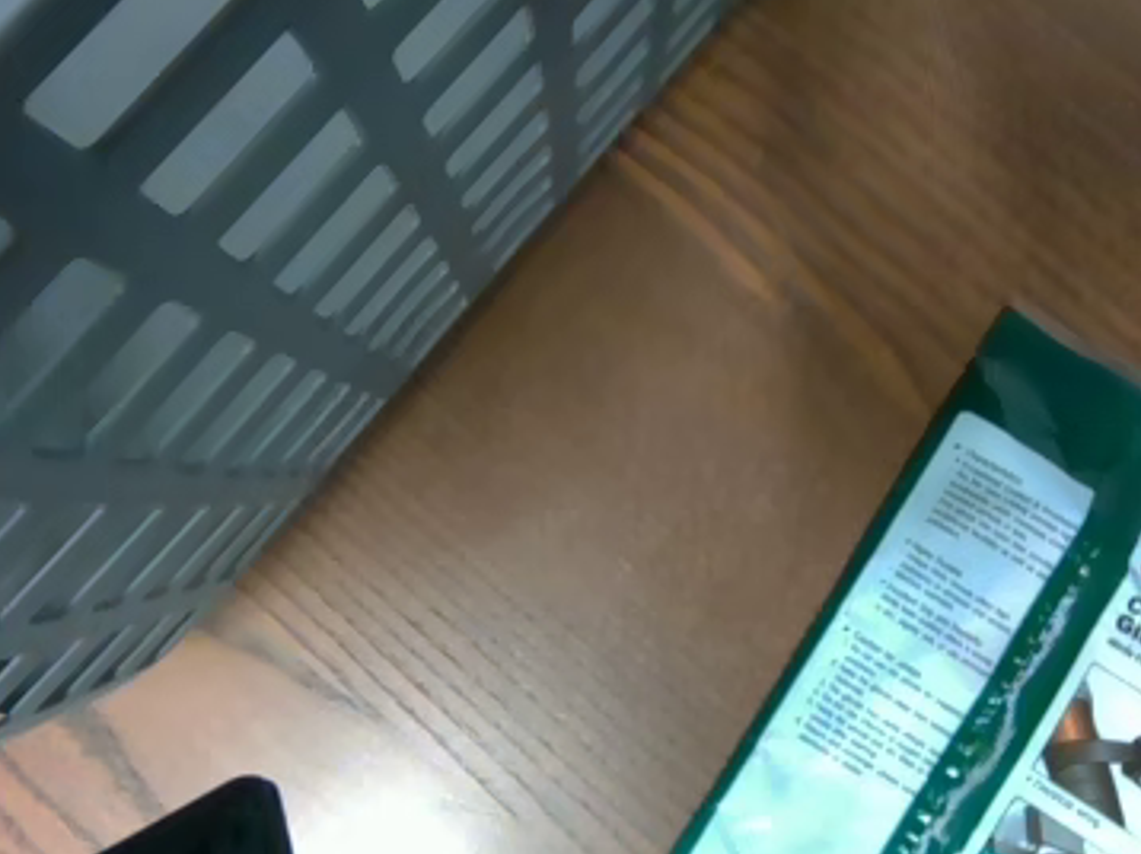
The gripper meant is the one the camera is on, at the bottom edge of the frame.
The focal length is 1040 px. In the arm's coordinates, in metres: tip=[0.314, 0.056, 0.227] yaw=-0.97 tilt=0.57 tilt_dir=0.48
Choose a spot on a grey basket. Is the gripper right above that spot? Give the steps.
Grey basket: at (87, 294)
Spot straight below the gripper: (664, 662)
Offset right in the picture ≈ -0.076 m
Offset up in the picture ≈ 0.058 m
Picture right, in the arm's axes = (cos(yaw), sin(yaw)) = (cos(-0.97), sin(-0.97)) = (0.565, -0.825)
Picture up, in the arm's axes = (-sin(yaw), cos(yaw)) = (0.825, 0.565)
Move = offset right × picture right + offset up × picture up = -0.076 × (0.565, -0.825) + 0.058 × (0.825, 0.565) = (0.005, 0.095) m
Goal = tip + move = (0.314, 0.056) + (0.005, 0.095) = (0.319, 0.151) m
Length of the move = √(0.005² + 0.095²) = 0.095 m
Lined up (within 0.02 m)? 0.095 ≥ 0.02, so no
